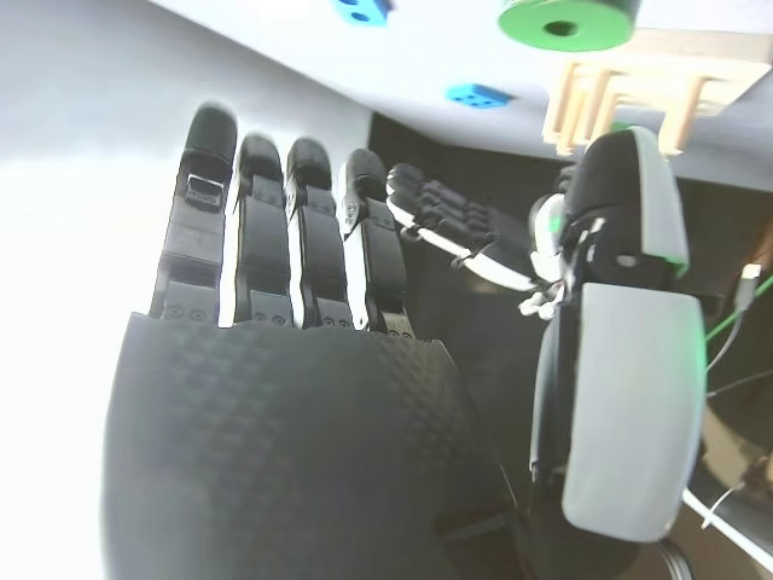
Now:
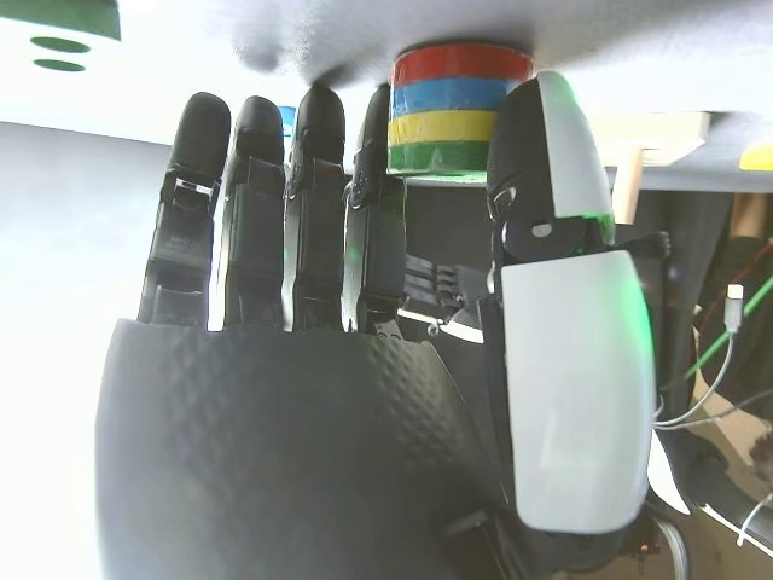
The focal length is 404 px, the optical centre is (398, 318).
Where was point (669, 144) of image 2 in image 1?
[738, 73]
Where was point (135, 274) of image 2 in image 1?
[165, 165]
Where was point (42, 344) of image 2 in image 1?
[66, 216]
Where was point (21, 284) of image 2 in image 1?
[53, 147]
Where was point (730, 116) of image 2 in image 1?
out of view
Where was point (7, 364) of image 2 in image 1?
[29, 227]
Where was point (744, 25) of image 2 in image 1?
out of view
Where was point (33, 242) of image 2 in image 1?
[70, 106]
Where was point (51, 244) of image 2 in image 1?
[87, 113]
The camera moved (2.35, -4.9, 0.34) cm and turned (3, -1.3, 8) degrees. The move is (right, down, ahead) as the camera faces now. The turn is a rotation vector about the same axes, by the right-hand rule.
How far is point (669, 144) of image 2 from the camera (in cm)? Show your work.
Match in image 1: (738, 73)
Lens distortion: too large to triangulate
Estimated depth ~ 18.7 cm
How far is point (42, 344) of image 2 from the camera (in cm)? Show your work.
Match in image 1: (66, 216)
Lens distortion: too large to triangulate
Estimated depth ~ 31.3 cm
